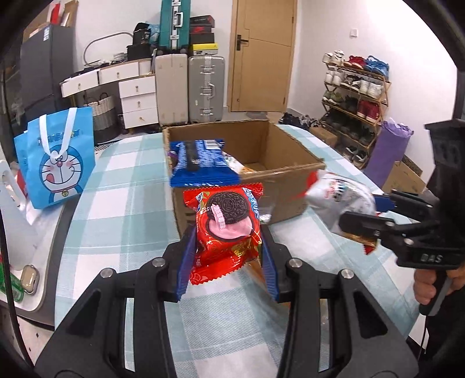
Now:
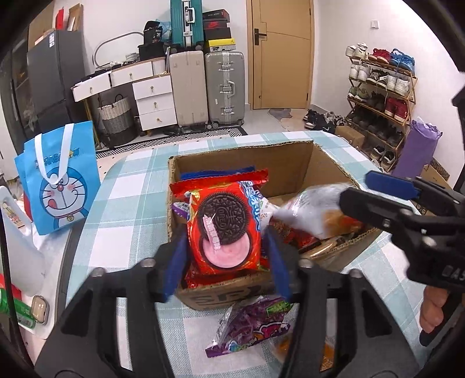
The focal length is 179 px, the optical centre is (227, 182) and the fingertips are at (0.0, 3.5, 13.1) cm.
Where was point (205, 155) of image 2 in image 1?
[191, 127]
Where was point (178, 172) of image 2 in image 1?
[170, 140]
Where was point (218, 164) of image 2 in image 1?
[200, 135]
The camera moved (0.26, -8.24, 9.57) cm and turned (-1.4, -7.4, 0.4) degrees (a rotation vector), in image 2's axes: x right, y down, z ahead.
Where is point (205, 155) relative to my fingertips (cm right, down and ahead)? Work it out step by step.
In image 1: (191, 127)
Lens distortion: too large to triangulate
Estimated depth ≈ 25.0 cm
Right of the camera = (x - centre x) · depth / focal length = (205 - 227) · 25.0 / 179 = -3.1 cm
Down from the camera = (y - centre y) · depth / focal length = (155 - 182) · 25.0 / 179 = -3.8 cm
From the fingertips = (right, down, depth) - fingertips = (-3.1, -3.8, 25.0) - (0.0, 3.5, 13.1) = (-3.1, -7.3, 11.9) cm
Between the fingers? no
